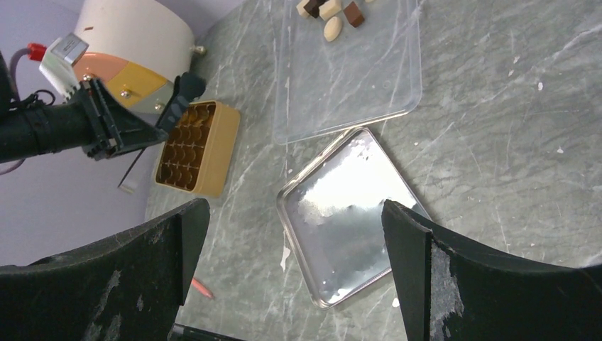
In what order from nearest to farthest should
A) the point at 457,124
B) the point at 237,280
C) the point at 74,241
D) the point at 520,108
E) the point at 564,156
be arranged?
the point at 564,156 < the point at 520,108 < the point at 457,124 < the point at 237,280 < the point at 74,241

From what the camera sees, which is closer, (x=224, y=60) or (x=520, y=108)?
(x=520, y=108)

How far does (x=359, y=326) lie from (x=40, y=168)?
73.5 centimetres

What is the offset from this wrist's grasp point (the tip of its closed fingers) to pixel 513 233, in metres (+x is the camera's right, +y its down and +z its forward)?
(0.197, 0.041, 0.133)

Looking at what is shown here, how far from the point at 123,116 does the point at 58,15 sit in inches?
21.84

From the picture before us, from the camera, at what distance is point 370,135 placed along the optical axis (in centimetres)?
40.2

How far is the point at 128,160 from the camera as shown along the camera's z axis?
31.80 inches

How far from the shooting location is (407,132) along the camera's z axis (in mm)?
375

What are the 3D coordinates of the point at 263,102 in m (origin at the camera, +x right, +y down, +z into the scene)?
(-0.080, -0.124, 0.576)

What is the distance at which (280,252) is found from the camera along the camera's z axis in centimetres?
46.3

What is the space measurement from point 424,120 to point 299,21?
329 mm

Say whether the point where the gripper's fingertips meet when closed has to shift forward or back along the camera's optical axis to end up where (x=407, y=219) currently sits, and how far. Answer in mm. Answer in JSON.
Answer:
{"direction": "back", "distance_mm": 36}

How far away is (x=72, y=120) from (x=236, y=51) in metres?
0.395

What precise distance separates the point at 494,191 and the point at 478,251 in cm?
25.9

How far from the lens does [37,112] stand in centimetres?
35.8

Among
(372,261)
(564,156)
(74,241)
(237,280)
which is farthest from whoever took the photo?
(74,241)

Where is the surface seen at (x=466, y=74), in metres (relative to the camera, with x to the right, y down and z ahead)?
(0.180, -0.106, 0.344)

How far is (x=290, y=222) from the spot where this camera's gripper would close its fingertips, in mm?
320

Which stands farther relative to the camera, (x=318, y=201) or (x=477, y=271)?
(x=318, y=201)

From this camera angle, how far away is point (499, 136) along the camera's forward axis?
309mm

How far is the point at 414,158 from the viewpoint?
36.1 cm

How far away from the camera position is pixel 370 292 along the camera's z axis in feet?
1.174

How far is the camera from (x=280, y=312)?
1.435ft

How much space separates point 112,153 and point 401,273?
0.421 meters

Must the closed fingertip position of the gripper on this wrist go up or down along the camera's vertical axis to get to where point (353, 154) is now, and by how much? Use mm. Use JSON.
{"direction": "up", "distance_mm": 38}

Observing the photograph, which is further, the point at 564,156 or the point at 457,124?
the point at 457,124

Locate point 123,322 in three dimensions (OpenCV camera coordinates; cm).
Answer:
(-4.9, 4.1, 8.1)
